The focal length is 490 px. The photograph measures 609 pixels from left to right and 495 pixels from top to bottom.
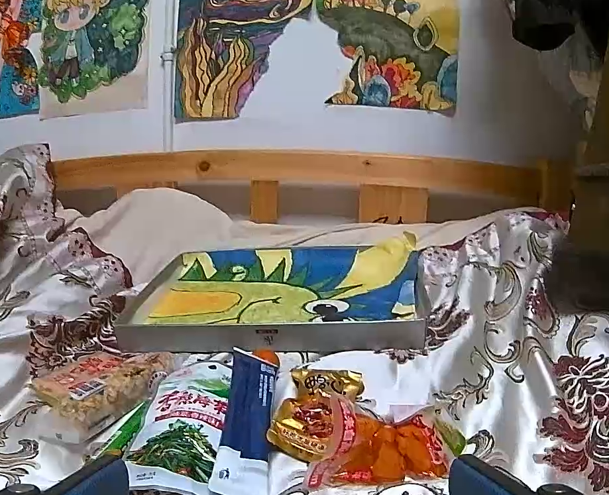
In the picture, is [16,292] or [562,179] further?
[562,179]

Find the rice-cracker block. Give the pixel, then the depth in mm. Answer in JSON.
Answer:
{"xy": [91, 389], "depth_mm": 402}

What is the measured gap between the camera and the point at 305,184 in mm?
874

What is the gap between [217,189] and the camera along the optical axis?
884 mm

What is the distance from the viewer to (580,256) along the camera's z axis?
0.455 meters

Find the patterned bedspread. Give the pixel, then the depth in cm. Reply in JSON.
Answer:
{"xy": [581, 413], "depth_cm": 36.4}

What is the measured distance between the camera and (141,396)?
1.330ft

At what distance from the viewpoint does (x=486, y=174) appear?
0.827 meters

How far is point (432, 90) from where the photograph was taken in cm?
86.8

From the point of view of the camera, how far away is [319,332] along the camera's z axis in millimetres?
508

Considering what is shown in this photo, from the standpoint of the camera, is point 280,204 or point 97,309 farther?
point 280,204

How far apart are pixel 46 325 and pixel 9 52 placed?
76.5 centimetres

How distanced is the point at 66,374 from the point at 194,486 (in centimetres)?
21.7

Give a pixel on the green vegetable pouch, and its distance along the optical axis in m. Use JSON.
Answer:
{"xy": [177, 433], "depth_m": 0.336}

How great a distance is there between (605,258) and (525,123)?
49.5 cm

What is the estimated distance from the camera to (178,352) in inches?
21.04

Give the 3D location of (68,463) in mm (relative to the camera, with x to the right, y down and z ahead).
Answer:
(-188, 164, 332)

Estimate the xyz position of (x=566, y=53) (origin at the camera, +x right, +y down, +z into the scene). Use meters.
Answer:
(0.361, -0.288, 0.588)

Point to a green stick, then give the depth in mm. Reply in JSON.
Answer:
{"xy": [120, 436], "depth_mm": 351}

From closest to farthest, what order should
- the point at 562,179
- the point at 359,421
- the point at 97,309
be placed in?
the point at 359,421, the point at 97,309, the point at 562,179

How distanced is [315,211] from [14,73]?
29.19 inches

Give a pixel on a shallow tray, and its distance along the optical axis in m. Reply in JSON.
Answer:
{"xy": [270, 336], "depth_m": 0.515}
